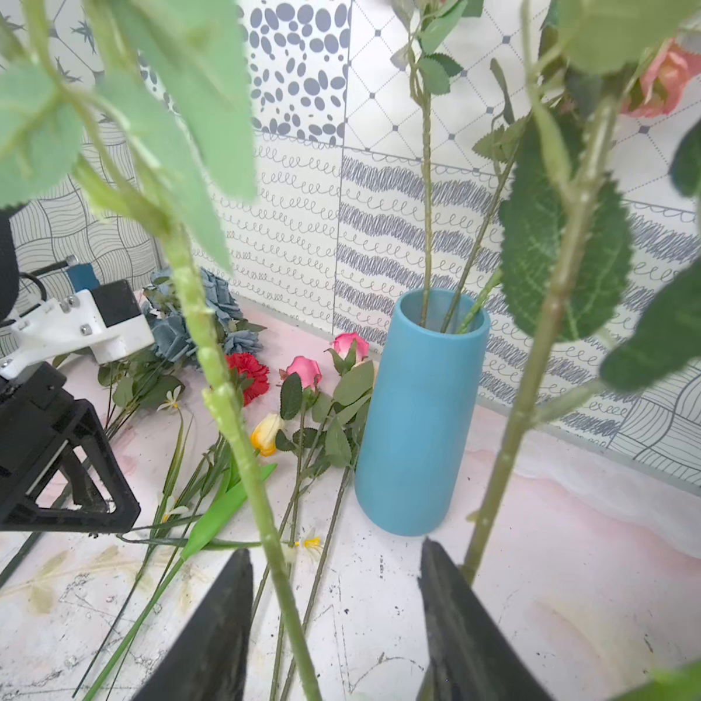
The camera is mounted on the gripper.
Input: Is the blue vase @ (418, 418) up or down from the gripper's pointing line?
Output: down
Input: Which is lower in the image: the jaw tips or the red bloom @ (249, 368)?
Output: the jaw tips
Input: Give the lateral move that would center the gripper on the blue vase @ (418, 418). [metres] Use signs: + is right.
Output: 0.065
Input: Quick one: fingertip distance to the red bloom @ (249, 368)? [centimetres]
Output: 40.5
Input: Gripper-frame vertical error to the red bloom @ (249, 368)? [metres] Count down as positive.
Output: 0.155
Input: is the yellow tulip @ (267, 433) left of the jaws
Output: yep
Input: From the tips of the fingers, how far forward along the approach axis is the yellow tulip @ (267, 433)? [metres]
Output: 0.277
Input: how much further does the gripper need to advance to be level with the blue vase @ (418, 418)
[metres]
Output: 0.184
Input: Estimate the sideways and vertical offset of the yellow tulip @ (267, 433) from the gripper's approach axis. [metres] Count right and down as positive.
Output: -0.071, 0.185
